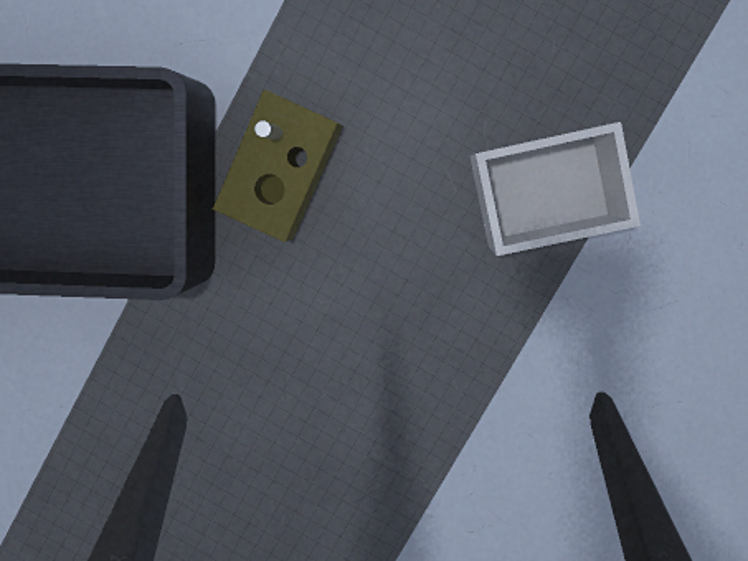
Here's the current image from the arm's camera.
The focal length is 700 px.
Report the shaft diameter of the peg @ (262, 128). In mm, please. 8 mm
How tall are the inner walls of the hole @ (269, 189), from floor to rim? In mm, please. 15 mm
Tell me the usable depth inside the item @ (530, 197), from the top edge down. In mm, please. 43 mm
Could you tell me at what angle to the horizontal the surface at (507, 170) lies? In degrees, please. 0 deg
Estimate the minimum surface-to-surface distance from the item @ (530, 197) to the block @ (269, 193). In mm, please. 72 mm
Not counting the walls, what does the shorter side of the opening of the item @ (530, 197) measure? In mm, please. 43 mm
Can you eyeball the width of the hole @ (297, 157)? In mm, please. 11 mm
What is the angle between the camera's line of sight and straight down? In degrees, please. 10 deg
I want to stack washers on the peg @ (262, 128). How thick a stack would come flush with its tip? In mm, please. 28 mm
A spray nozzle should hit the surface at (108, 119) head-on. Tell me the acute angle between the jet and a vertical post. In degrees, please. 0 deg
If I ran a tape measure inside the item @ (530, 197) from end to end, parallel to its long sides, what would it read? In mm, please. 63 mm
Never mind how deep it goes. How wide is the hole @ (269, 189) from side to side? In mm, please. 16 mm
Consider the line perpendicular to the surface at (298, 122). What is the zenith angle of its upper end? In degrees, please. 0 deg
